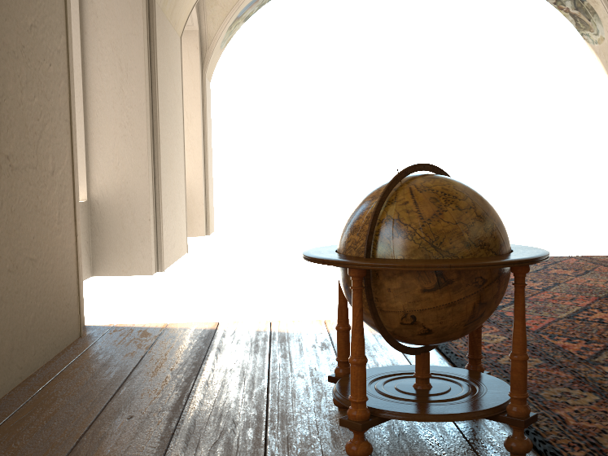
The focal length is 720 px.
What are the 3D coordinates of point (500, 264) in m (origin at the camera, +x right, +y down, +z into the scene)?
(0.88, 0.16, 3.27)

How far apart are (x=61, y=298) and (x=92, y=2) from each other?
6.09m

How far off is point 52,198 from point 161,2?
674 cm

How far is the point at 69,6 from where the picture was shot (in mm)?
6745

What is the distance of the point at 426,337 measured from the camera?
3.61 m

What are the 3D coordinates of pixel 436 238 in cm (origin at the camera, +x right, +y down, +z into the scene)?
(63, 5, 342)

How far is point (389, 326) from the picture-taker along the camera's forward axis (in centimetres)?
361

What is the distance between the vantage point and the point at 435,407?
354 centimetres

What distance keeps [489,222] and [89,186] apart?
8.25 meters

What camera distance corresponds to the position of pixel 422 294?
11.3 feet

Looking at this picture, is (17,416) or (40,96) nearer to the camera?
(17,416)

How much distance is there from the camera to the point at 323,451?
11.9 feet

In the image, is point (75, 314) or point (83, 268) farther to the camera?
point (83, 268)

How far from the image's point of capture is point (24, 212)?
5135 millimetres

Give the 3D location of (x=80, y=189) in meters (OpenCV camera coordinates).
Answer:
(-3.31, -0.57, 10.61)

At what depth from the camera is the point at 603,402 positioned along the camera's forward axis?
14.0 feet

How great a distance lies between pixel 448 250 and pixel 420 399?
82 cm

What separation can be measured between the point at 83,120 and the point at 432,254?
8.28m

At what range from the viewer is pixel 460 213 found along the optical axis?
3490 mm

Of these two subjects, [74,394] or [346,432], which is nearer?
[346,432]

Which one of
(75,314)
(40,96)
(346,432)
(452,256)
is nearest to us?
(452,256)

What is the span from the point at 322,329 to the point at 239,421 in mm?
2617

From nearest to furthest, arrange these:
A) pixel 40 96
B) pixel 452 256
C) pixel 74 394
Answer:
pixel 452 256
pixel 74 394
pixel 40 96
